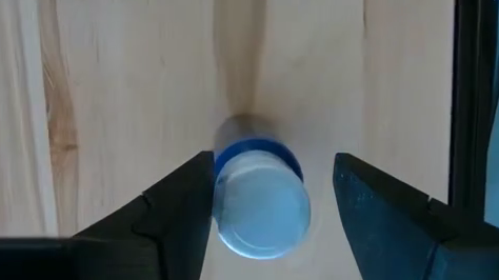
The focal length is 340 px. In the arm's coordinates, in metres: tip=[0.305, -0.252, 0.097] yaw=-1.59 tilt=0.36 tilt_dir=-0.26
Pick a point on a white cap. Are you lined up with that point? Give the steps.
White cap: at (263, 211)
Spot straight below the gripper: (274, 172)
Error right in the picture ≈ -0.006 m
Error up in the picture ≈ -0.008 m
Picture right, in the arm's axes = (cos(yaw), sin(yaw)) = (cos(-1.59), sin(-1.59)) = (-0.019, -1.000)
Picture up, in the arm's axes = (-sin(yaw), cos(yaw)) = (1.000, -0.019)
Move = error right · picture right + error up · picture up = -0.006 · (-0.019, -1.000) + (-0.008) · (1.000, -0.019) = (-0.008, 0.006) m
New position = tip + move = (0.305, -0.252) + (-0.008, 0.006) = (0.297, -0.246) m
Length of the move = √((-0.008)² + 0.006²) = 0.010 m
Lined up (within 0.02 m)? 0.010 < 0.02, so yes
